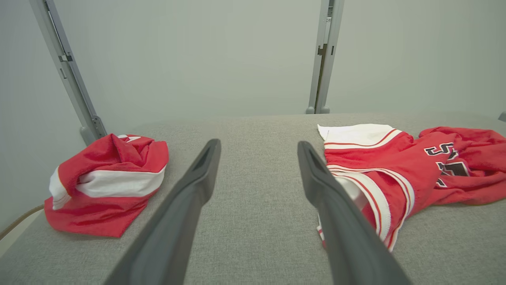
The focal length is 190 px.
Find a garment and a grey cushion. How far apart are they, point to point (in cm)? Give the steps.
Garment: at (104, 183), depth ≈ 22.0 cm
Grey cushion: at (257, 244), depth ≈ 21.5 cm
Difference across the image ≈ 19.0 cm
Depth difference = 22.0 − 21.5 = 0.5 cm
Straight-line distance = √(difference across the image² + depth difference²) = √(19.0² + 0.5²) = 19.0 cm
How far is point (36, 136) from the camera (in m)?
0.55
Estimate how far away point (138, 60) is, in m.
0.76
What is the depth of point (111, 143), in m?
0.25
